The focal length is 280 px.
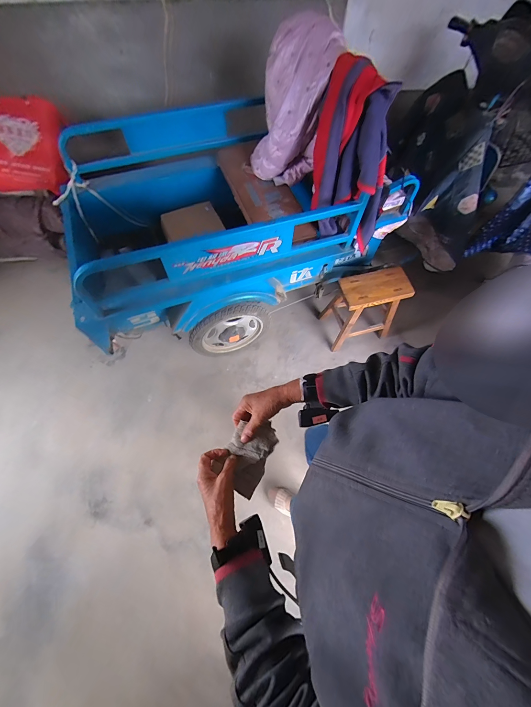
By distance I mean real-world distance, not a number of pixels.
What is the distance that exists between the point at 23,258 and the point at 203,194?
129.3cm

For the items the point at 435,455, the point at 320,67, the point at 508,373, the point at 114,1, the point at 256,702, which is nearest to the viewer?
the point at 435,455

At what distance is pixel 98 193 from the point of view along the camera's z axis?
1.291 metres

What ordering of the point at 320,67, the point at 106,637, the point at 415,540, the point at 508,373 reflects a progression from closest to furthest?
the point at 415,540 → the point at 320,67 → the point at 106,637 → the point at 508,373

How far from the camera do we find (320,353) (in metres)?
1.565

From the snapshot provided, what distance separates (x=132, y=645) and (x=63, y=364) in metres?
1.316

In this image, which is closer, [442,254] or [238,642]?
[238,642]

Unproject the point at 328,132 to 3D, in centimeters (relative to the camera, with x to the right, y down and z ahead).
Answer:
(20.7, -72.1, 90.5)

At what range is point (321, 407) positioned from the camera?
0.471 metres

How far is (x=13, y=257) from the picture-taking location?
6.024ft

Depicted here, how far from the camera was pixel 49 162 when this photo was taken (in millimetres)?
1457

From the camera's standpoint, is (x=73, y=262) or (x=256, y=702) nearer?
(x=256, y=702)

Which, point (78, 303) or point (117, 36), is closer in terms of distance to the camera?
point (78, 303)

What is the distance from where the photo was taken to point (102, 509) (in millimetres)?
1231

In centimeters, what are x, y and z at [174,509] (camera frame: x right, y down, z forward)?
(-40.5, 69.4, 123.5)

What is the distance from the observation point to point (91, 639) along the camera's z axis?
1045 mm

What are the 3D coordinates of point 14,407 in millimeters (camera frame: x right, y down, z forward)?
(-1352, 290, 1498)

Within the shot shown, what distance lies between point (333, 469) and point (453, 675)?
0.677 ft

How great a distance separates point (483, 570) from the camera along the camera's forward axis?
0.133m

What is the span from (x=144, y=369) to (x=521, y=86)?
6.198 feet

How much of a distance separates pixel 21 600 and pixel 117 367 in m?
0.997

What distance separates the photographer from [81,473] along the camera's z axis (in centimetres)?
130.0

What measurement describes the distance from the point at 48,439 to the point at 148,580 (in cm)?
82.1
